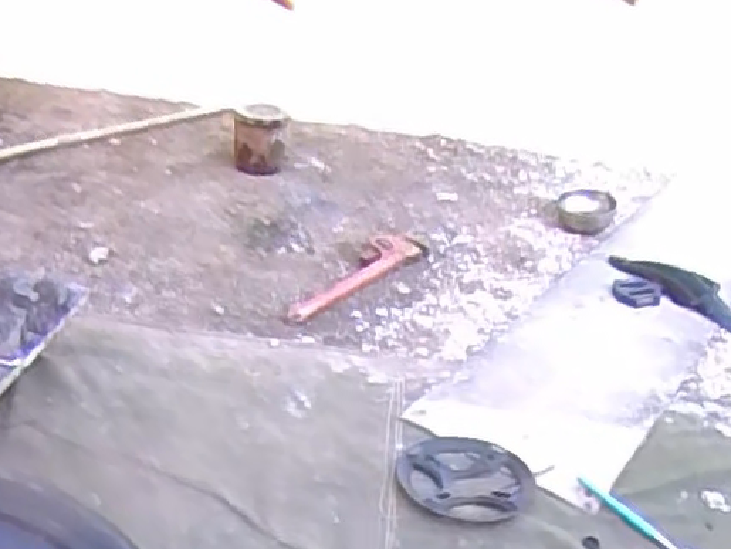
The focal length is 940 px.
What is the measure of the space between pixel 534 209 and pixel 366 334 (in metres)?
0.53

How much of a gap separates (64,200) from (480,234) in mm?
882

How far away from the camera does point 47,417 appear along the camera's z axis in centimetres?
127.3

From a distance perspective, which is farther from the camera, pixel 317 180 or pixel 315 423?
pixel 317 180

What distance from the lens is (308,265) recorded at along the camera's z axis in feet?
5.82

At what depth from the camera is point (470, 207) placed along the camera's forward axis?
1970 mm

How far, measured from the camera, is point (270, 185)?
208.3cm

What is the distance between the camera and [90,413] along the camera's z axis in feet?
4.23

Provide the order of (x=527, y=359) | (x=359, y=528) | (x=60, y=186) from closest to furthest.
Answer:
(x=359, y=528)
(x=527, y=359)
(x=60, y=186)

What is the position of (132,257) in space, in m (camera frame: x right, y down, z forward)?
(-0.427, -0.032, 1.746)

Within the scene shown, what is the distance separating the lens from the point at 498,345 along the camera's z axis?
1507mm

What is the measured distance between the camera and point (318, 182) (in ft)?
6.95

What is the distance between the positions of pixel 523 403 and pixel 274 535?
0.42 m

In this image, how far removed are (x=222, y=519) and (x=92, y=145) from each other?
136.3 cm

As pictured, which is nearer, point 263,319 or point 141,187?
point 263,319

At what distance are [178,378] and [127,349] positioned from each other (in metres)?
0.12

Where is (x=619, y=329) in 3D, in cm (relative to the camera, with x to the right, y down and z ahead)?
(41.5, 9.0, 153.2)

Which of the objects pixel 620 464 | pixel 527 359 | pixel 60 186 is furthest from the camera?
pixel 60 186

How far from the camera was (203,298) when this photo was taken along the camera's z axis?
1635mm

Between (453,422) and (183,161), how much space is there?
3.885ft

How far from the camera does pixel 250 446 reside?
50.16 inches

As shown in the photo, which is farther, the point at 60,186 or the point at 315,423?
the point at 60,186

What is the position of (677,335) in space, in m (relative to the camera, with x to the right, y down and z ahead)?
(0.510, 0.100, 1.531)
